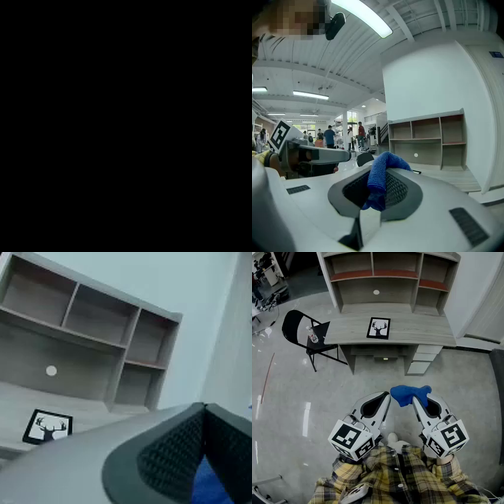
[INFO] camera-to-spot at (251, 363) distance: 1.603m
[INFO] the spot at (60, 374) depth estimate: 0.996m
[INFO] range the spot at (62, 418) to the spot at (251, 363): 1.771m
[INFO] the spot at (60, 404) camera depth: 0.932m
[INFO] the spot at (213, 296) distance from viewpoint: 1.125m
